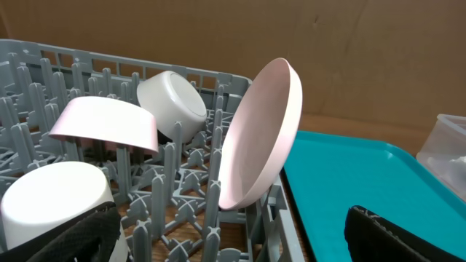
<question>Which way is the plate located at (262, 131) from the gripper, left or right? Reply in plain English.</question>
<answer>The plate located at (262, 131) lies to the gripper's right.</answer>
<question>Looking down from my wrist, is the cup located at (51, 196) off to my left?</question>
<answer>yes</answer>
<question>How far must the jaws travel forward to reach the level of the cup located at (51, 196)? Reply in plain English.</question>
<answer>The forward offset of the cup located at (51, 196) from the gripper's fingertips along the gripper's axis is 4.5 centimetres.</answer>
